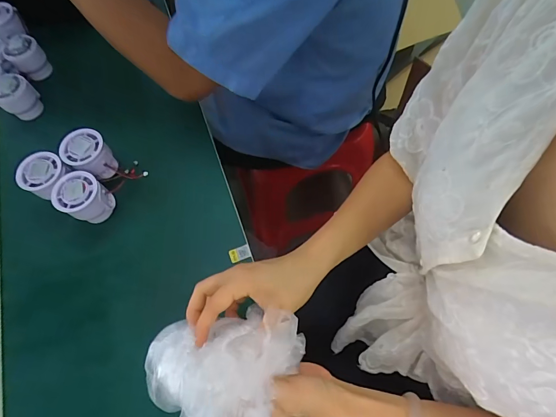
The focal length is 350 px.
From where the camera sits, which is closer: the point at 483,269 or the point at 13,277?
the point at 483,269

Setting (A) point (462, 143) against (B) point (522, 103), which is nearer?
(B) point (522, 103)

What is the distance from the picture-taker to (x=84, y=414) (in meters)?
0.370

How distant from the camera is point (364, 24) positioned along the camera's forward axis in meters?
0.462

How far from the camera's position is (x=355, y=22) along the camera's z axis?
45.3cm

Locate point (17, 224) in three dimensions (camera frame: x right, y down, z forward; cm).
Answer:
(-33.9, 2.1, 45.7)

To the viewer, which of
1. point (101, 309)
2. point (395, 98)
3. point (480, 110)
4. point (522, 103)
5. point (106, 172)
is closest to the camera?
point (522, 103)

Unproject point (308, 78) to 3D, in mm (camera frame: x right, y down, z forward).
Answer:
(48, -204, 543)

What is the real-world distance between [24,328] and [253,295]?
286 millimetres

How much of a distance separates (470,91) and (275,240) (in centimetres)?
101.4

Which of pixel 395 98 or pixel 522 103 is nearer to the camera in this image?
pixel 522 103

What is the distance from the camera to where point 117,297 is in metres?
0.411

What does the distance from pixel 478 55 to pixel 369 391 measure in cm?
31.0

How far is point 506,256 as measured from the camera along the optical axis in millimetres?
213

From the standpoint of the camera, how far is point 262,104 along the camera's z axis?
58.9cm

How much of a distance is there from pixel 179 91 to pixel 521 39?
383mm

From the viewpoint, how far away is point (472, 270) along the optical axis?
237 mm

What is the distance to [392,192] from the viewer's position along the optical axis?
0.383 metres

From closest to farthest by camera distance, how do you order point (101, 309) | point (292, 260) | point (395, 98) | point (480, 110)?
point (480, 110) → point (292, 260) → point (101, 309) → point (395, 98)

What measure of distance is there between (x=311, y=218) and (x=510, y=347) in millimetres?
951

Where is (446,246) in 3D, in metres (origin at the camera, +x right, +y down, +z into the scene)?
(0.123, 0.028, 0.253)

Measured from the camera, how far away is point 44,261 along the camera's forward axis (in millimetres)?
436

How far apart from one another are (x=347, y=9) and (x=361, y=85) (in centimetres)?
17.4
